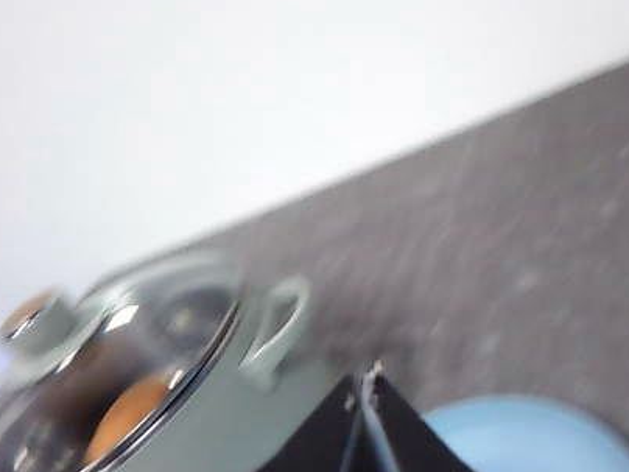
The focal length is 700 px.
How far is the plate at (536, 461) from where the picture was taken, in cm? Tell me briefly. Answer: The plate at (536, 461) appears at a camera distance of 36cm.
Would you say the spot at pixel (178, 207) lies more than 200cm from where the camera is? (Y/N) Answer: N
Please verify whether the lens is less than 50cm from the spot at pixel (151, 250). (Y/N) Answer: N
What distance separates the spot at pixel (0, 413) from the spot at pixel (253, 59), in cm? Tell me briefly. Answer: The distance of the spot at pixel (0, 413) from the spot at pixel (253, 59) is about 50cm.
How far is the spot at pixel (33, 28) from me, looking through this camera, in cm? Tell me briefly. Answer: The spot at pixel (33, 28) sits 91cm from the camera.
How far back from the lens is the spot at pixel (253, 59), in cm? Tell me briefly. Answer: From where the picture was taken, the spot at pixel (253, 59) is about 85cm away.
